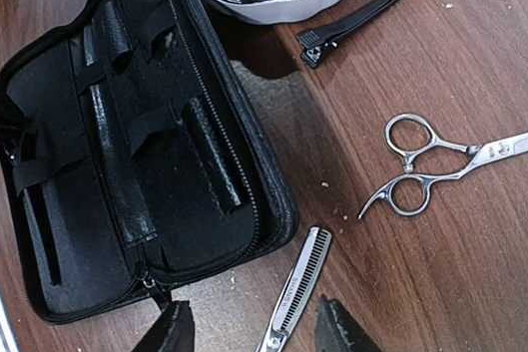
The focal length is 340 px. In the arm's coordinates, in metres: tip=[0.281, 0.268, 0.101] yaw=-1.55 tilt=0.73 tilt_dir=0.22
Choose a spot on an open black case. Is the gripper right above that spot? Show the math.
Open black case: at (124, 148)
Going straight down, the gripper lands at: (282, 280)
Error right in the picture ~ -0.093 m
Error up in the picture ~ 0.078 m
Picture right, in the arm's axes = (cos(yaw), sin(yaw)) = (cos(-1.55), sin(-1.55)) = (0.021, -1.000)
Picture up, in the arm's axes = (-sin(yaw), cos(yaw)) = (1.000, 0.021)
Move = error right * picture right + error up * picture up = -0.093 * (0.021, -1.000) + 0.078 * (1.000, 0.021) = (0.076, 0.095) m
Target = tip + move = (0.281, 0.268) + (0.076, 0.095) = (0.357, 0.363) m
Length of the move = sqrt(0.076**2 + 0.095**2) = 0.122 m
Lined up (within 0.02 m)? 0.122 >= 0.02, so no
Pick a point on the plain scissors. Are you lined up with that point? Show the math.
Plain scissors: at (507, 147)
Going straight down, the gripper lands at: (282, 280)
Error right in the picture ~ 0.141 m
Error up in the picture ~ 0.064 m
Picture right, in the arm's axes = (cos(yaw), sin(yaw)) = (cos(-1.55), sin(-1.55)) = (0.021, -1.000)
Picture up, in the arm's axes = (-sin(yaw), cos(yaw)) = (1.000, 0.021)
Move = error right * picture right + error up * picture up = 0.141 * (0.021, -1.000) + 0.064 * (1.000, 0.021) = (0.067, -0.140) m
Target = tip + move = (0.281, 0.268) + (0.067, -0.140) = (0.348, 0.128) m
Length of the move = sqrt(0.067**2 + (-0.140)**2) = 0.155 m
Lined up (within 0.02 m)? 0.155 >= 0.02, so no
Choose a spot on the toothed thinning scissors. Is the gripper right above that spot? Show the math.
Toothed thinning scissors: at (298, 291)
Going straight down, the gripper lands at: (282, 280)
Error right in the picture ~ 0.010 m
Error up in the picture ~ -0.006 m
Picture right, in the arm's axes = (cos(yaw), sin(yaw)) = (cos(-1.55), sin(-1.55)) = (0.021, -1.000)
Picture up, in the arm's axes = (-sin(yaw), cos(yaw)) = (1.000, 0.021)
Move = error right * picture right + error up * picture up = 0.010 * (0.021, -1.000) + (-0.006) * (1.000, 0.021) = (-0.006, -0.010) m
Target = tip + move = (0.281, 0.268) + (-0.006, -0.010) = (0.275, 0.258) m
Length of the move = sqrt((-0.006)**2 + (-0.010)**2) = 0.012 m
Lined up (within 0.02 m)? 0.012 < 0.02, so yes
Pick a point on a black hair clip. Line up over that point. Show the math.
Black hair clip: at (359, 22)
Going straight down, the gripper lands at: (282, 280)
Error right in the picture ~ 0.057 m
Error up in the picture ~ 0.151 m
Picture right, in the arm's axes = (cos(yaw), sin(yaw)) = (cos(-1.55), sin(-1.55)) = (0.021, -1.000)
Picture up, in the arm's axes = (-sin(yaw), cos(yaw)) = (1.000, 0.021)
Move = error right * picture right + error up * picture up = 0.057 * (0.021, -1.000) + 0.151 * (1.000, 0.021) = (0.152, -0.054) m
Target = tip + move = (0.281, 0.268) + (0.152, -0.054) = (0.433, 0.214) m
Length of the move = sqrt(0.152**2 + (-0.054)**2) = 0.161 m
Lined up already (within 0.02 m)? 0.161 >= 0.02, so no
